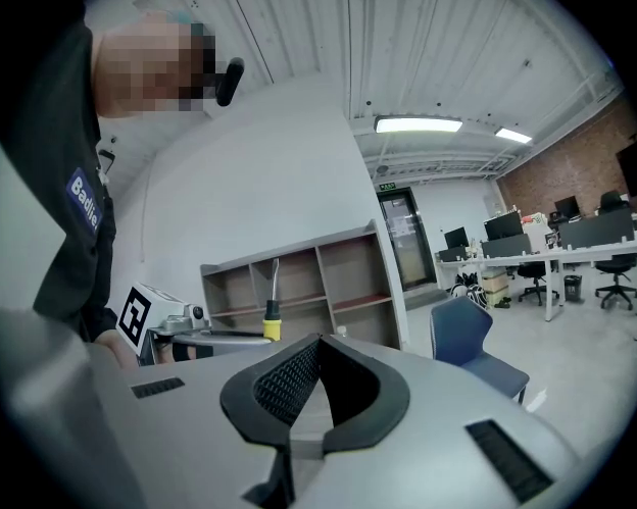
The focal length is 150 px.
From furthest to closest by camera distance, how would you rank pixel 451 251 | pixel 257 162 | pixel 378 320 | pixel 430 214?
1. pixel 430 214
2. pixel 451 251
3. pixel 257 162
4. pixel 378 320

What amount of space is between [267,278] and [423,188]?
4.180 meters

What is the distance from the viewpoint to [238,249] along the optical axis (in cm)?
81.0

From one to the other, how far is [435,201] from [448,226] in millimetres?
709

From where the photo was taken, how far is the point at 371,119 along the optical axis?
1.570 m

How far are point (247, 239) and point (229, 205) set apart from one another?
0.871 feet

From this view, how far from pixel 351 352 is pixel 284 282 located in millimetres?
720

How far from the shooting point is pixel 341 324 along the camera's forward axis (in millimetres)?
705

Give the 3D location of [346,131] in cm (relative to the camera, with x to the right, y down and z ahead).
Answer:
(16.8, -75.3, 78.2)

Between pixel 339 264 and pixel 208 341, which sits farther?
pixel 339 264

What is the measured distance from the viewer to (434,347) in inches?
23.24

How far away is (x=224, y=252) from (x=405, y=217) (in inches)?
146.34

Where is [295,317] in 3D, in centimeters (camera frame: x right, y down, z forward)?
(-11.7, 32.2, 74.2)

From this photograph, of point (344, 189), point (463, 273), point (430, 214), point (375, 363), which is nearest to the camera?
point (375, 363)

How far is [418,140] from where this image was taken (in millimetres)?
1965

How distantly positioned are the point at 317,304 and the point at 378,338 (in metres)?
0.348

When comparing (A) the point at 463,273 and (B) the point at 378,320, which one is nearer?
(B) the point at 378,320

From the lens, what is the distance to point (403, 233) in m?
3.301

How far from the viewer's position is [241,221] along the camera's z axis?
820 millimetres

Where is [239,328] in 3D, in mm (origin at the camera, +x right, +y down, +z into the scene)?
(-459, 430, 781)

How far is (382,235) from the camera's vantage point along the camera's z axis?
2.329 ft

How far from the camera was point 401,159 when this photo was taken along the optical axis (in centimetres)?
230.9

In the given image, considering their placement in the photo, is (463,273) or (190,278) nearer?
(190,278)
